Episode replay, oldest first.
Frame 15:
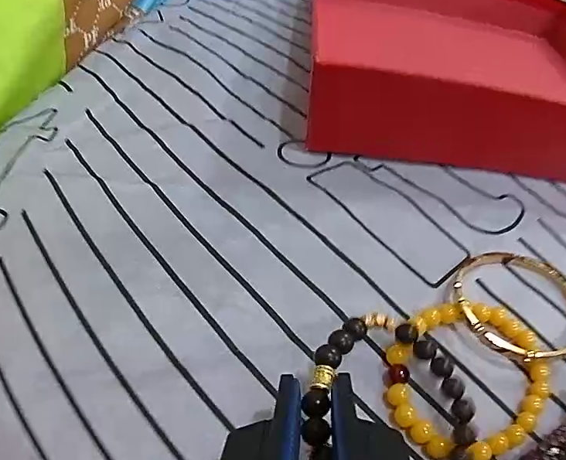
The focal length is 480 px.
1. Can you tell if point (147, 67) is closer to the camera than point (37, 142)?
No
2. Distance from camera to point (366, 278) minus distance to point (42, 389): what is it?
0.040m
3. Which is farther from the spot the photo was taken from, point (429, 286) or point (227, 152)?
Point (227, 152)
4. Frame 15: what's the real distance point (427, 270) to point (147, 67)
0.209m
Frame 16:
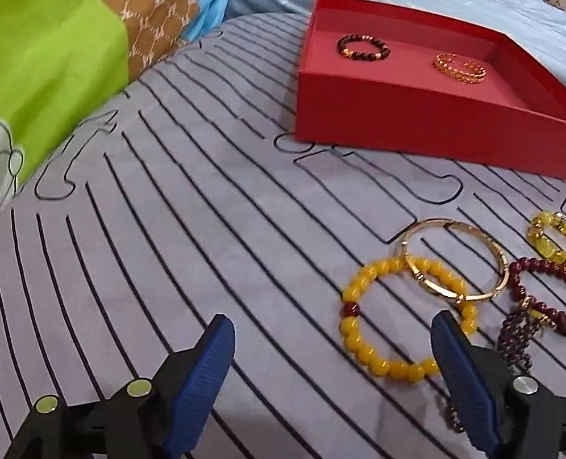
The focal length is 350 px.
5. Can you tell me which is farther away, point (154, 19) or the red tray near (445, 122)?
Point (154, 19)
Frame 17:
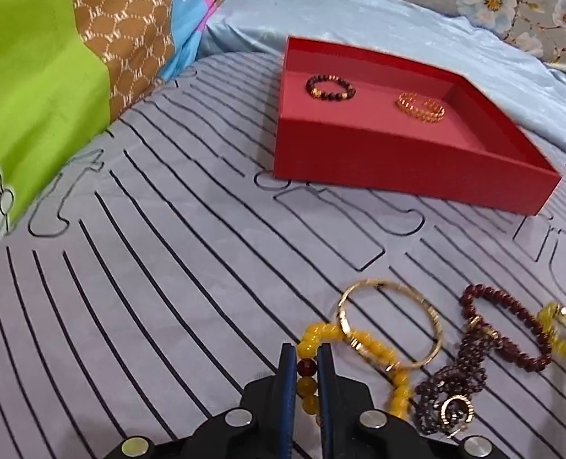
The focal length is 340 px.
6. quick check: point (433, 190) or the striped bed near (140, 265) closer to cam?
The striped bed near (140, 265)
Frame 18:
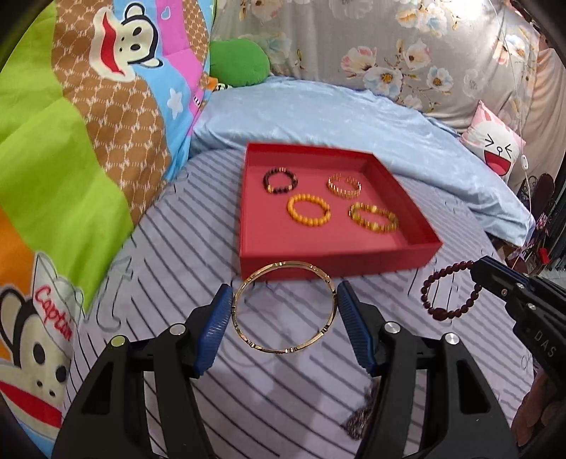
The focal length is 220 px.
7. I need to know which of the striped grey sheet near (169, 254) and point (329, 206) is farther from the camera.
Point (329, 206)
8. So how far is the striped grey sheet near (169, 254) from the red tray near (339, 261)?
0.190m
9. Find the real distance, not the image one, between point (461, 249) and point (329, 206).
0.260m
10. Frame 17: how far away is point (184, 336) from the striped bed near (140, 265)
0.050m
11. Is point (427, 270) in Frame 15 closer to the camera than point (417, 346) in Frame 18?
No
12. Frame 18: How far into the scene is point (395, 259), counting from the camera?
0.220m
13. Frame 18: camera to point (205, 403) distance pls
0.131m
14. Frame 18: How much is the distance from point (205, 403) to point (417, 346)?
0.170m
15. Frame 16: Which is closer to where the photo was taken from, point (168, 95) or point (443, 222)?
Point (443, 222)
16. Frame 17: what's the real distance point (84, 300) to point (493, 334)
0.225m
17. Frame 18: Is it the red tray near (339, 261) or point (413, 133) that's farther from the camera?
Point (413, 133)
